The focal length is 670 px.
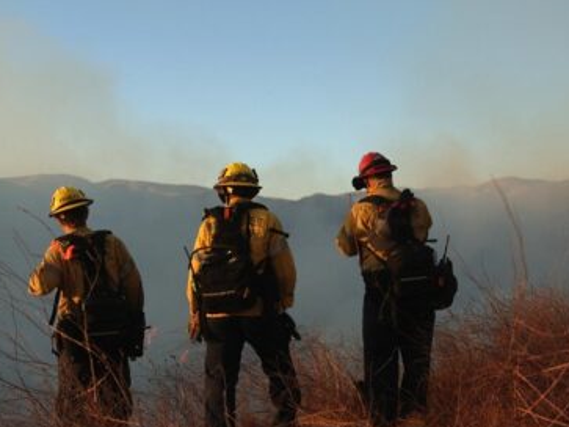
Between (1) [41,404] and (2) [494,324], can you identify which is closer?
(1) [41,404]

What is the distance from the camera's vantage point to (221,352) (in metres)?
4.54

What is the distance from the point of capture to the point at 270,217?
4.74m

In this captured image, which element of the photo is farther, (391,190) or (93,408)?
(391,190)

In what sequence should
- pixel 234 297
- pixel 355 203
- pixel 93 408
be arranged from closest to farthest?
pixel 93 408, pixel 234 297, pixel 355 203

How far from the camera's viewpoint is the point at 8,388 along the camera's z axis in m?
3.29

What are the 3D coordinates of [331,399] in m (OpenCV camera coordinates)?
(0.34, 1.36, 4.95)

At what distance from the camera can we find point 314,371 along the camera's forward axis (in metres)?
5.18

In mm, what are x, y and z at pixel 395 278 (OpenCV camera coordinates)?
(808, 476, 4888)

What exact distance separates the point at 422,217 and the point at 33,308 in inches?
116

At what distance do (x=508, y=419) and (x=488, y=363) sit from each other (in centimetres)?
86

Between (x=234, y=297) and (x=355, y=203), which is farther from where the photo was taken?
(x=355, y=203)

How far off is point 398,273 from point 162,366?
1779mm

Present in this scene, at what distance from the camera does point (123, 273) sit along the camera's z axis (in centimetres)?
501

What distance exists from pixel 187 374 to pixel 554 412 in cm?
233

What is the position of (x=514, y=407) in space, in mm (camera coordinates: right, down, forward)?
(1264, 1065, 3702)

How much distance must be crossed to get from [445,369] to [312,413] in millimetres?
1595

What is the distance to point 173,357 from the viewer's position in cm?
441

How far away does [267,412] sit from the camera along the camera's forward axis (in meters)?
4.92

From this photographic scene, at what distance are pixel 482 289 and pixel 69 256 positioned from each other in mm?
3065

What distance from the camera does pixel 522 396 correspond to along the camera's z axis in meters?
3.45

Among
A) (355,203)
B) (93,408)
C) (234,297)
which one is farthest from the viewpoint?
(355,203)

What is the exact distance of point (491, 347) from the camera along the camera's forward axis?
4975mm
